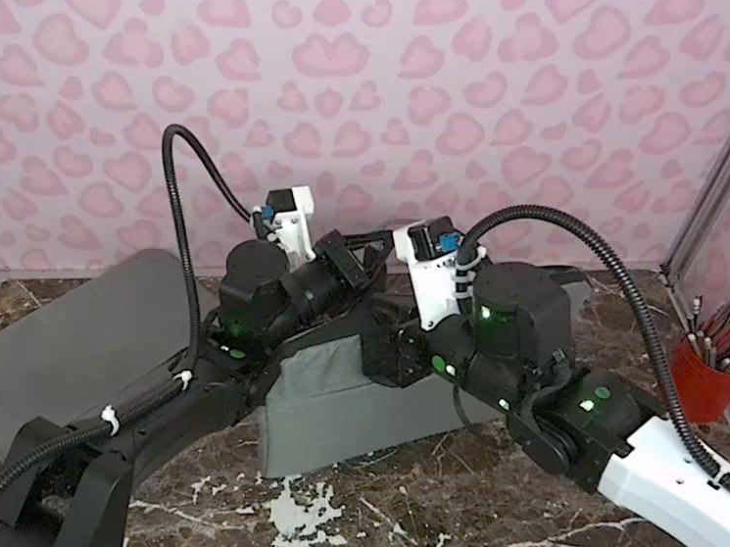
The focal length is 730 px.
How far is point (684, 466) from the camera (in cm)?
50.0
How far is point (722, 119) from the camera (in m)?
1.060
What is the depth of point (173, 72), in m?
1.004
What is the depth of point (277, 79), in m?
1.014
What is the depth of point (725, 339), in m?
0.970
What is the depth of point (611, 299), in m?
1.197
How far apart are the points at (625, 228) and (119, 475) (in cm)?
101.3
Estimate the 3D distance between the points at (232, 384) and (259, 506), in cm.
34.0
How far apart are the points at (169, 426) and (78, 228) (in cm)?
71.0
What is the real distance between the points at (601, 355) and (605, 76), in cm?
40.6
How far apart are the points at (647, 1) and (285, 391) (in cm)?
68.1
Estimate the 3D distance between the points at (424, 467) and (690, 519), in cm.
52.3
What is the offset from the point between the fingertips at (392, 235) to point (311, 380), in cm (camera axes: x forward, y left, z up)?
-4.4, 9.3, -16.1
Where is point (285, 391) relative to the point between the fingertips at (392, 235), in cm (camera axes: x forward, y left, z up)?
-3.8, 12.0, -17.3
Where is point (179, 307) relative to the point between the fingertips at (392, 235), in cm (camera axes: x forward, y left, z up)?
-12.8, 22.0, -8.5
